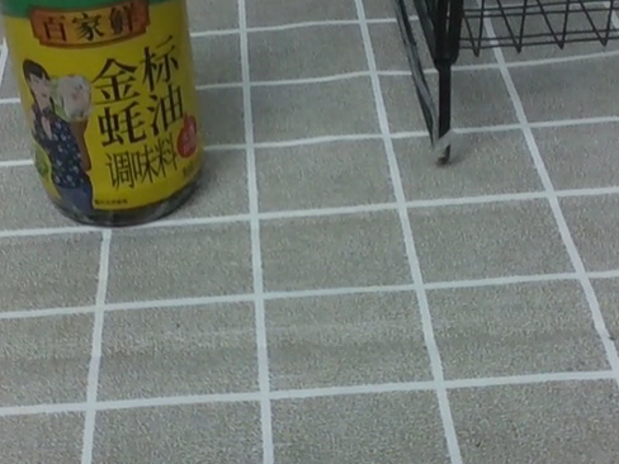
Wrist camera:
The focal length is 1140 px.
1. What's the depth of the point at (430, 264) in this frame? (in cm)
37.1
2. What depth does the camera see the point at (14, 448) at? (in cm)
31.3
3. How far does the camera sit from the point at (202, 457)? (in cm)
31.1
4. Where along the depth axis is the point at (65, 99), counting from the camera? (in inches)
13.9
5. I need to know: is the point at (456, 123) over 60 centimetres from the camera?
No
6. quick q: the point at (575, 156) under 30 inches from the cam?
Yes
